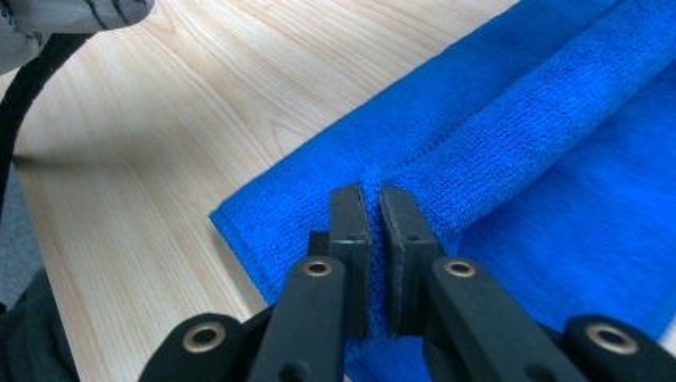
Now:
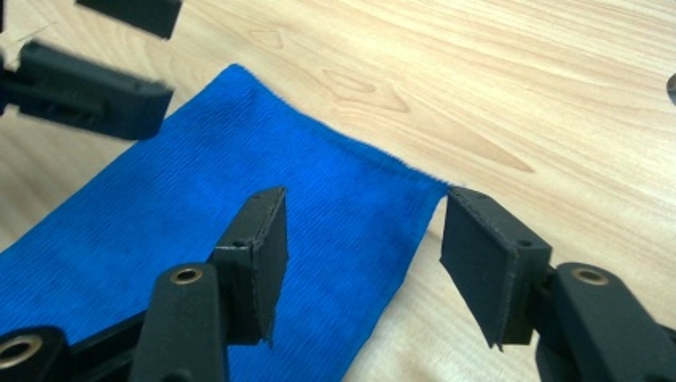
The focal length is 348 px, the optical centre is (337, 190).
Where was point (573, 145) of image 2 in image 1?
out of view
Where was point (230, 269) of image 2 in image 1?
on the gripper
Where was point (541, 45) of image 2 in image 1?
out of view
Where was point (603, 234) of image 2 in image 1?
out of view
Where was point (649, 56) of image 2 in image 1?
out of view
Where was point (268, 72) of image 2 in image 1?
out of view
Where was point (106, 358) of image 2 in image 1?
on the gripper
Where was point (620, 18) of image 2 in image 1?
out of view
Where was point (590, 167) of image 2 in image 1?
out of view
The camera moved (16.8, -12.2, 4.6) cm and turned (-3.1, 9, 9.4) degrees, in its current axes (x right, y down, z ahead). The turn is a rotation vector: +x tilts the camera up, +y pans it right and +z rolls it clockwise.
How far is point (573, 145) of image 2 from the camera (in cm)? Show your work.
Match in image 1: out of view, so can't triangulate
Depth by eye ≈ 18.0 cm
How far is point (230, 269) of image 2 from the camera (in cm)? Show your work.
Match in image 1: it moves with the camera, so can't triangulate
Depth by eye ≈ 7.0 cm
